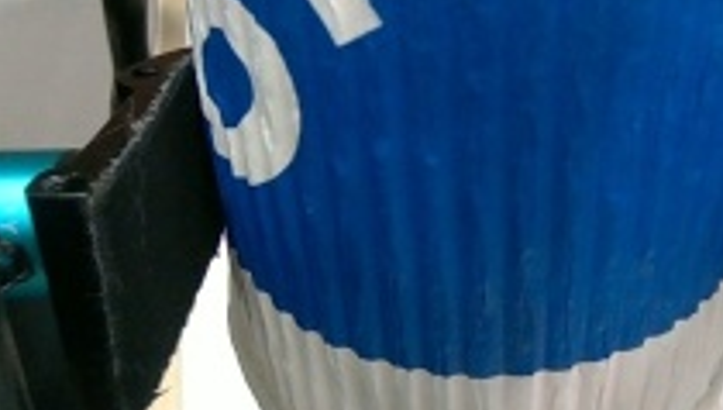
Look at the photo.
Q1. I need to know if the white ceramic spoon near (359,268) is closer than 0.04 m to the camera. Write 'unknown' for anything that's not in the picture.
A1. unknown

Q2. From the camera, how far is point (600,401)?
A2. About 0.087 m from the camera.

